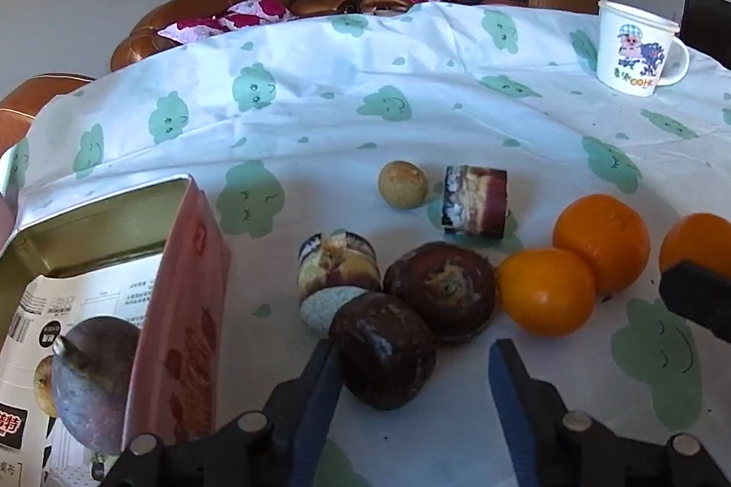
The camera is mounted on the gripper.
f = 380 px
Which of the white cartoon mug and the dark fruit at 387,345 is at the front, depth-wise?
The dark fruit
How far back from the lens is the small yellow-brown fruit at 403,185? Measure in centimeters. Don't use digits.
Nineteen centimetres
How far does the small yellow-brown fruit at 403,185 sit from the dark fruit at 387,345? Measure in centimeters. Don't use digits.
Ten centimetres
Is the small yellow-brown fruit at 403,185 more than 1 centimetre in width? (Y/N)
Y
